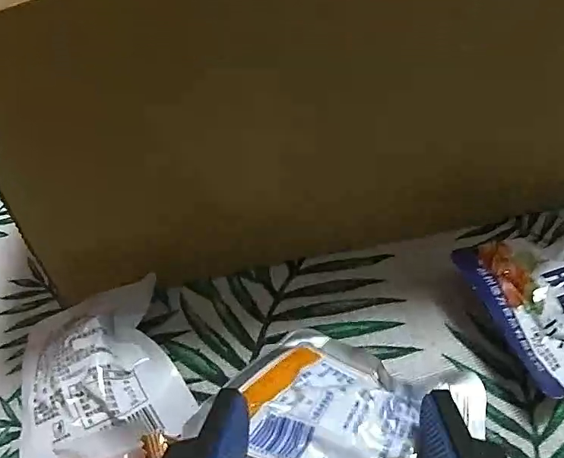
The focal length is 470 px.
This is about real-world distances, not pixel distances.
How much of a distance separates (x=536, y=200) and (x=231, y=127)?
5.84 inches

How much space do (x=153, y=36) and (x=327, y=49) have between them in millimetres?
48

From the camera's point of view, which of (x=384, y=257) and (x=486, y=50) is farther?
(x=384, y=257)

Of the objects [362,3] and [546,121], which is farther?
[546,121]

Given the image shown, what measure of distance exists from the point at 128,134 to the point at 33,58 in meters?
0.038

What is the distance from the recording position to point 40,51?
10.8 cm

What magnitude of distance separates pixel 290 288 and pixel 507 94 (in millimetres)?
111

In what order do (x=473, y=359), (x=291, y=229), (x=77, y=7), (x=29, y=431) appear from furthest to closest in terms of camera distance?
1. (x=291, y=229)
2. (x=473, y=359)
3. (x=29, y=431)
4. (x=77, y=7)

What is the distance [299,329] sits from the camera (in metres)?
0.169

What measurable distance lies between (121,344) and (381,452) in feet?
0.299

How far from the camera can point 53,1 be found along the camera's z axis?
0.326ft

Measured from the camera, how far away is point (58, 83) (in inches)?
4.58

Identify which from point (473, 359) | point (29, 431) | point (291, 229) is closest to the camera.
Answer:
point (29, 431)

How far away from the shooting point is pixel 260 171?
15.5 cm

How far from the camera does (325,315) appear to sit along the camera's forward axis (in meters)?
0.172

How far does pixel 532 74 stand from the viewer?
0.145m

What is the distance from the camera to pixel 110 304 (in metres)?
0.166

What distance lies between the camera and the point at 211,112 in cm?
13.5

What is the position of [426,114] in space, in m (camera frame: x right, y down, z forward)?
(0.048, -0.040, 0.151)

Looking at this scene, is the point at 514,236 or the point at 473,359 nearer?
the point at 473,359

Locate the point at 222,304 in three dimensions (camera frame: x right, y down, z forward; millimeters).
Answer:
(-23, 29, 179)

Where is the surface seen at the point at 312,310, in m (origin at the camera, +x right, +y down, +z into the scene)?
(0.012, 0.031, 0.175)
